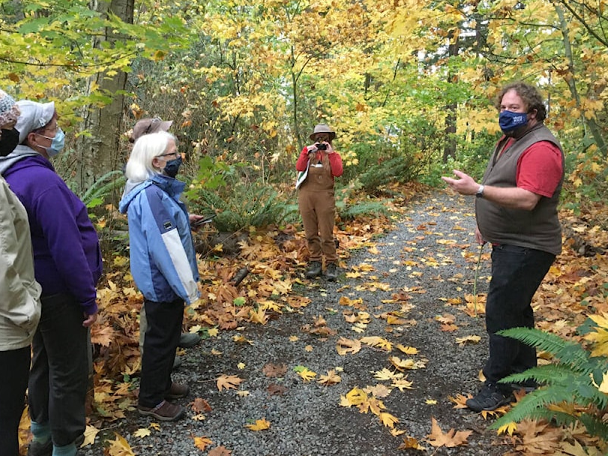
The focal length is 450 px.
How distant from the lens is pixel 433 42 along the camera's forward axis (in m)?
9.67

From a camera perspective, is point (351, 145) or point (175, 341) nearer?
point (175, 341)

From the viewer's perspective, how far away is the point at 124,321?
434cm

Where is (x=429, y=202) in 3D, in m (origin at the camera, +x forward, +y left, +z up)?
(12.26, -3.36, 0.67)

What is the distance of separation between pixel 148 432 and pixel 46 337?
3.58 feet

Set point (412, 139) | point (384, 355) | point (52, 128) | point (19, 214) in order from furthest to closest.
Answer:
point (412, 139) > point (384, 355) > point (52, 128) > point (19, 214)

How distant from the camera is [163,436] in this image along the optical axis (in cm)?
307

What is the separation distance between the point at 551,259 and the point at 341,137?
8.32 m

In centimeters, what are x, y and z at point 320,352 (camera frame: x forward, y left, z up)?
(442, -16, -122)

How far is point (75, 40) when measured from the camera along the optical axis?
451 centimetres

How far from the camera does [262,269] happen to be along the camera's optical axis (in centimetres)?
629

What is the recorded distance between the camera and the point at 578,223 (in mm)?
8449

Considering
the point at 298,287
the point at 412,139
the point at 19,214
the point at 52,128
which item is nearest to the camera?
the point at 19,214

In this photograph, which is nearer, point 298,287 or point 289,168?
point 298,287

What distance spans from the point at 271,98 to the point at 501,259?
24.8 ft

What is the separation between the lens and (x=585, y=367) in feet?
9.49

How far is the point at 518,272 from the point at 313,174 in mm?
3423

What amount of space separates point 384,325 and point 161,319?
2.72 metres

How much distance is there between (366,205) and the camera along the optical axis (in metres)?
9.35

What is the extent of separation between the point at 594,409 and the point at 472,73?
13.4 ft

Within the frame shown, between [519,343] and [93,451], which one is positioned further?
[519,343]

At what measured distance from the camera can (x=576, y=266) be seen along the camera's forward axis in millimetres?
6490

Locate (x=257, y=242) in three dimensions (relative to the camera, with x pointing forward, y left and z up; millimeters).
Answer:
(7026, 729, -228)
